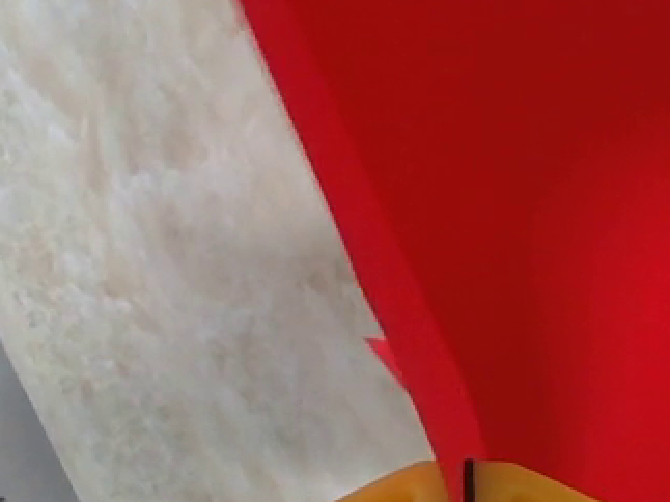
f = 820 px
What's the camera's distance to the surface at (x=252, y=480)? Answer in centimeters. approx. 35.0 cm
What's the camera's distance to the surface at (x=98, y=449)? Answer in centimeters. approx. 53.5 cm
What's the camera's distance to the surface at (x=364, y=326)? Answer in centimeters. approx. 23.4 cm
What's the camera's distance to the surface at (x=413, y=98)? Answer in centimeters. approx. 13.1 cm
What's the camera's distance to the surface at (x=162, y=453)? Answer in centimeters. approx. 43.4 cm
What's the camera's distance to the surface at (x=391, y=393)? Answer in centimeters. approx. 23.6 cm
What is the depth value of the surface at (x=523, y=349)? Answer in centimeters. approx. 13.2 cm
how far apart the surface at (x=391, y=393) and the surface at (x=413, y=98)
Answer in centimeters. approx. 12.3 cm
